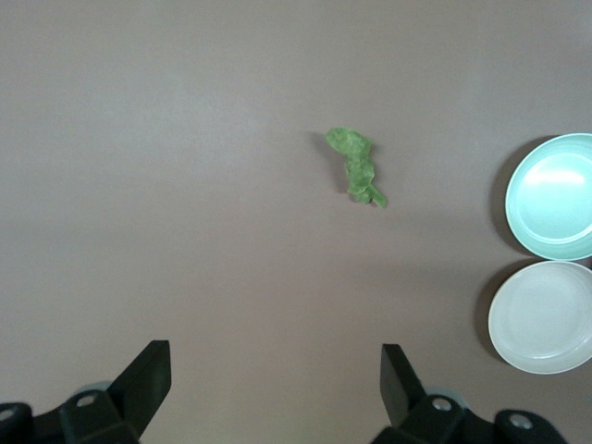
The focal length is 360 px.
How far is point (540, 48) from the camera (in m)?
0.543
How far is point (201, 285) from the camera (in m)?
0.621
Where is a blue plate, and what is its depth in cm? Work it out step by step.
Pixel: (549, 189)
Endpoints: (548, 141), (548, 258)
Size in pixels = 258 - 141 = 117 px
Physical size ≈ 18.6 cm
Depth = focal length * physical size / size in pixels = 360 * 18.6 / 117 = 57.2 cm
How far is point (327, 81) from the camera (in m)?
0.563
